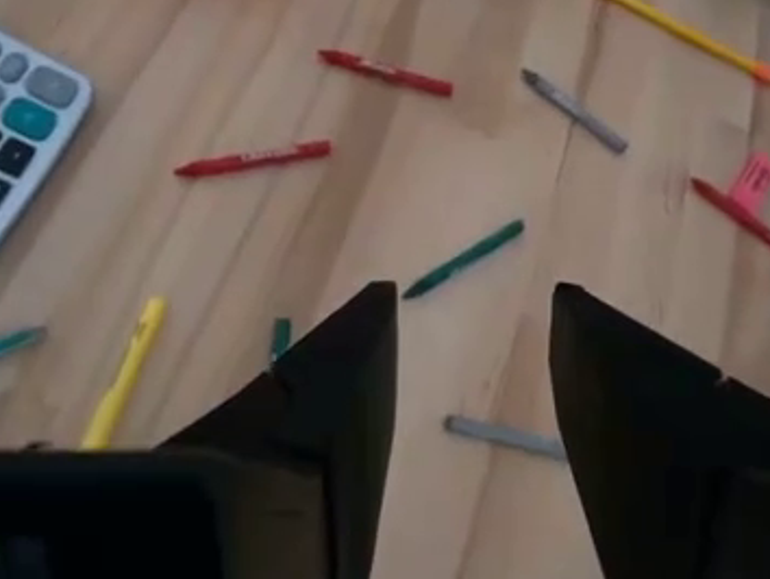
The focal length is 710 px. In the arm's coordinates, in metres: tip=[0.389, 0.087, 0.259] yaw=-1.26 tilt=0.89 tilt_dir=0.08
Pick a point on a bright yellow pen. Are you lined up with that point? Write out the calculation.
Bright yellow pen: at (151, 316)
Going straight down, the gripper lands at: (289, 505)
Offset right in the image ≈ -0.077 m
Offset up in the image ≈ 0.081 m
Image right, in the arm's axes = (cos(yaw), sin(yaw)) = (cos(-1.26), sin(-1.26)) = (0.306, -0.952)
Image up, in the arm's axes = (-sin(yaw), cos(yaw)) = (0.952, 0.306)
Move = offset right × image right + offset up × image up = -0.077 × (0.306, -0.952) + 0.081 × (0.952, 0.306) = (0.054, 0.098) m
Target = tip + move = (0.389, 0.087) + (0.054, 0.098) = (0.443, 0.185) m
Length of the move = √(0.054² + 0.098²) = 0.112 m
Lined up (within 0.02 m)? 0.112 ≥ 0.02, so no
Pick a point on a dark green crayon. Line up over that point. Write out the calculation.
Dark green crayon: at (510, 231)
Going straight down, the gripper lands at: (289, 505)
Offset right in the image ≈ 0.116 m
Offset up in the image ≈ 0.156 m
Image right, in the arm's axes = (cos(yaw), sin(yaw)) = (cos(-1.26), sin(-1.26)) = (0.306, -0.952)
Image up, in the arm's axes = (-sin(yaw), cos(yaw)) = (0.952, 0.306)
Move = offset right × image right + offset up × image up = 0.116 × (0.306, -0.952) + 0.156 × (0.952, 0.306) = (0.184, -0.063) m
Target = tip + move = (0.389, 0.087) + (0.184, -0.063) = (0.573, 0.024) m
Length of the move = √(0.184² + (-0.063)²) = 0.194 m
Lined up before moving (within 0.02 m)? 0.194 ≥ 0.02, so no
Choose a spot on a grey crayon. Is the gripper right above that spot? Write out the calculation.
Grey crayon: at (549, 90)
Going straight down, the gripper lands at: (289, 505)
Offset right in the image ≈ 0.149 m
Offset up in the image ≈ 0.264 m
Image right, in the arm's axes = (cos(yaw), sin(yaw)) = (cos(-1.26), sin(-1.26)) = (0.306, -0.952)
Image up, in the arm's axes = (-sin(yaw), cos(yaw)) = (0.952, 0.306)
Move = offset right × image right + offset up × image up = 0.149 × (0.306, -0.952) + 0.264 × (0.952, 0.306) = (0.297, -0.061) m
Target = tip + move = (0.389, 0.087) + (0.297, -0.061) = (0.686, 0.026) m
Length of the move = √(0.297² + (-0.061)²) = 0.303 m
Lined up (within 0.02 m)? 0.303 ≥ 0.02, so no
